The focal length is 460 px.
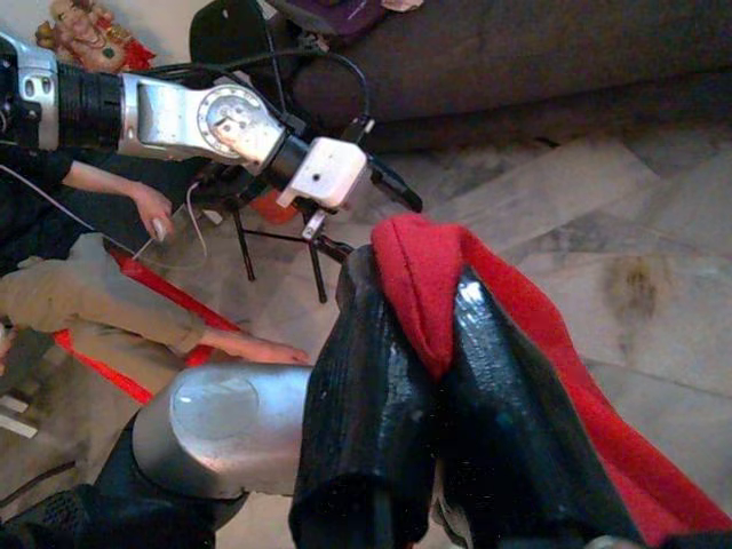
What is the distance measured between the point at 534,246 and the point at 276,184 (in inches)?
32.69

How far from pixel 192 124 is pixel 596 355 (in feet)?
2.614

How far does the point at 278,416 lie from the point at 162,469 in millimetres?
75

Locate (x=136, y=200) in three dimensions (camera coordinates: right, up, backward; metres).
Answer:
(-0.477, 0.141, -0.959)

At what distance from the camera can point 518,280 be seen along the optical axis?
0.365 ft

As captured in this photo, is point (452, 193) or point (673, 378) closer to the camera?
point (673, 378)

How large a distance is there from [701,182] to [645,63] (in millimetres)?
271

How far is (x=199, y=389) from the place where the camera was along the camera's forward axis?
11.94 inches

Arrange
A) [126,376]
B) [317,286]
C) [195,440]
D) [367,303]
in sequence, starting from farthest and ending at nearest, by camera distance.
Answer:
[317,286]
[126,376]
[195,440]
[367,303]

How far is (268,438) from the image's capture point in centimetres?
29.0

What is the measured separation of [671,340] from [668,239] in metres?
0.216

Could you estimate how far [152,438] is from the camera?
0.290m

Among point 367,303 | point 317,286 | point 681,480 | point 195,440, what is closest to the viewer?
point 367,303

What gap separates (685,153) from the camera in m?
0.992

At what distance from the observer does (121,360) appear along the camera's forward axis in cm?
105.4

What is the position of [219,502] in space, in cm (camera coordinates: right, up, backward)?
(-9.4, -15.0, -29.5)

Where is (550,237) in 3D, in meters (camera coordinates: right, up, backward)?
(0.414, 0.070, -1.038)

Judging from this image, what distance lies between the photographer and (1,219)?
3.186 ft

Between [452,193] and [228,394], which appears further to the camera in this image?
[452,193]

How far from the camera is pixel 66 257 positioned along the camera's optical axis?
3.591 ft

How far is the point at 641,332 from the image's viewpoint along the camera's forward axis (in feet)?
2.749

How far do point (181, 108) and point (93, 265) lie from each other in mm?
861
